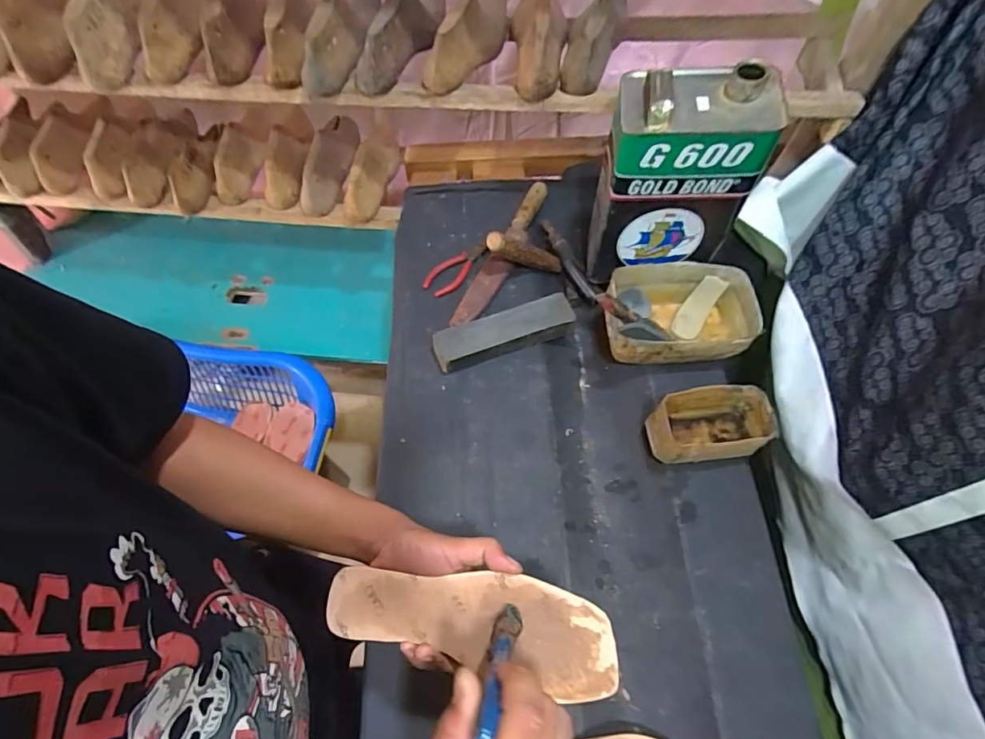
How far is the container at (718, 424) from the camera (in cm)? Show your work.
Edges: (644, 430), (775, 416)
Real span ≈ 16.1 cm
Apparent span = √((775 - 644)² + (430 - 416)²) = 132 px
Focal length ≈ 490 px
Depth = focal length × real span / apparent span = 490 × 16.1 / 132 = 59.8 cm
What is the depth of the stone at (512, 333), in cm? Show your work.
Edges: (434, 355), (571, 306)
Real span ≈ 20.5 cm
Apparent span = √((571 - 434)² + (355 - 306)²) = 145 px
Depth = focal length × real span / apparent span = 490 × 20.5 / 145 = 69.3 cm
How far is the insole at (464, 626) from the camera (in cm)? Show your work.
Edges: (333, 578), (618, 663)
Real span ≈ 24.0 cm
Apparent span = √((618 - 333)² + (663 - 578)²) = 297 px
Depth = focal length × real span / apparent span = 490 × 24.0 / 297 = 39.6 cm
